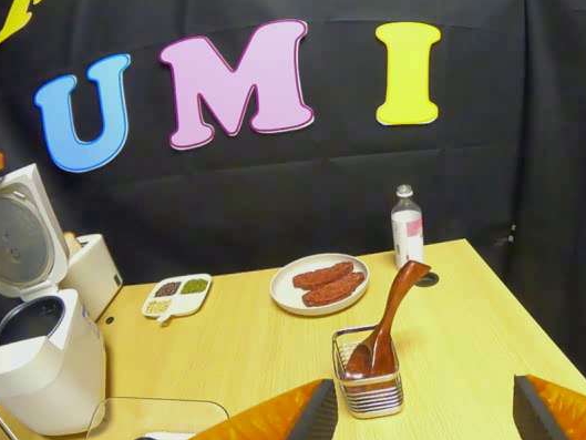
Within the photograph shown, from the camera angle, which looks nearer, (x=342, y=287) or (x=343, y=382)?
(x=343, y=382)

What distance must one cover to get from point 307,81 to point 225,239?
1.628 feet

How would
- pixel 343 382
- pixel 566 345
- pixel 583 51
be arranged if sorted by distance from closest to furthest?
pixel 343 382 → pixel 583 51 → pixel 566 345

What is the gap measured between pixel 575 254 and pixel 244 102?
95.8 centimetres

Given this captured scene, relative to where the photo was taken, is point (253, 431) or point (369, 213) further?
point (369, 213)

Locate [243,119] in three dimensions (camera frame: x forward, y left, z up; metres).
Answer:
(0.840, 0.134, 0.270)

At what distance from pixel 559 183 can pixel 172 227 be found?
1.047 meters

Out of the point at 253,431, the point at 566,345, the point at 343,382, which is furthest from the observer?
the point at 566,345

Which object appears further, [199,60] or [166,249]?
[166,249]

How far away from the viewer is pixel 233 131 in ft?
2.795

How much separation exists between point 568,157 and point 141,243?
1189mm

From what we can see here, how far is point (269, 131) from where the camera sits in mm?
851

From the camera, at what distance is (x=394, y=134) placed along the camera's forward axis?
2.792ft

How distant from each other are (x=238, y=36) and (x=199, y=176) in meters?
0.399

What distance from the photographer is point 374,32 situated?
758 millimetres

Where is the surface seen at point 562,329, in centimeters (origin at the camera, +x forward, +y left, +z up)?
(77.2, -74.8, -37.3)

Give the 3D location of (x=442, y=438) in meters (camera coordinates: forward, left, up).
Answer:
(0.314, -0.145, -0.287)

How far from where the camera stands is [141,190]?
0.910 meters

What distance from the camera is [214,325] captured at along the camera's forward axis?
0.663m

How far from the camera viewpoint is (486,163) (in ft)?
2.862

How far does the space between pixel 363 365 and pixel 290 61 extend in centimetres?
74.3

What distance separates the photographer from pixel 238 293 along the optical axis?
761 millimetres

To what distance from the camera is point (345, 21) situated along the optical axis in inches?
29.50
